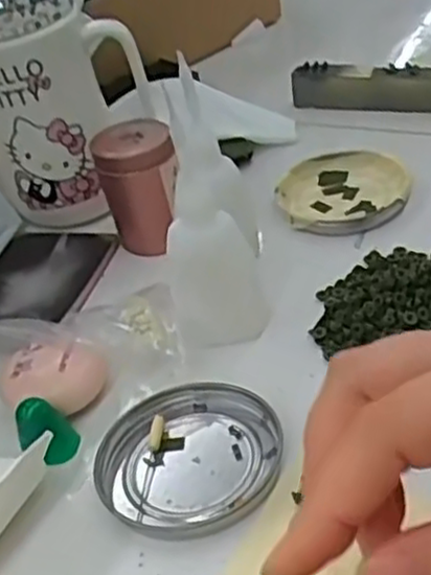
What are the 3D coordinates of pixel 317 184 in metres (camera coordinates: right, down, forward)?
(0.065, -0.064, 0.491)

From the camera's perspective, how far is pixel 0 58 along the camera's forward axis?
0.437 m

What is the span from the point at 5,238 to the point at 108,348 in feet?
0.547

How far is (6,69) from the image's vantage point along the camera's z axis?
44.1 centimetres

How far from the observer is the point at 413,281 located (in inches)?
14.93

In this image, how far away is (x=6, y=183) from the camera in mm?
498

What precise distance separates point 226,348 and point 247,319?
0.018m

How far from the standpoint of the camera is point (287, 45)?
74.5 cm

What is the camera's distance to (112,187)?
17.58 inches

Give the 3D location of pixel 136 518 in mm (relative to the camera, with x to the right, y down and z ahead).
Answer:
(-32, 95, 311)

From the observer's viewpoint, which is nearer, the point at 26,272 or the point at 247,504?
the point at 247,504

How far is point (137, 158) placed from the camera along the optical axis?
0.428 metres

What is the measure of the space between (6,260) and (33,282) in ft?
0.141

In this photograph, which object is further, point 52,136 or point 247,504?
point 52,136

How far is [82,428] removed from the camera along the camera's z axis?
36.3 centimetres

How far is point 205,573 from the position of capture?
0.284 m

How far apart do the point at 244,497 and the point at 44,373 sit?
0.114 m

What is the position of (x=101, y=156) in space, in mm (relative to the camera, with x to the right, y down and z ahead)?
(-59, -69, 435)

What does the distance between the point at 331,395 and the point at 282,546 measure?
3.9 cm

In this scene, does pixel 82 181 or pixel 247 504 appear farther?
pixel 82 181

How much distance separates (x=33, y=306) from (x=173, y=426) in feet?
0.395
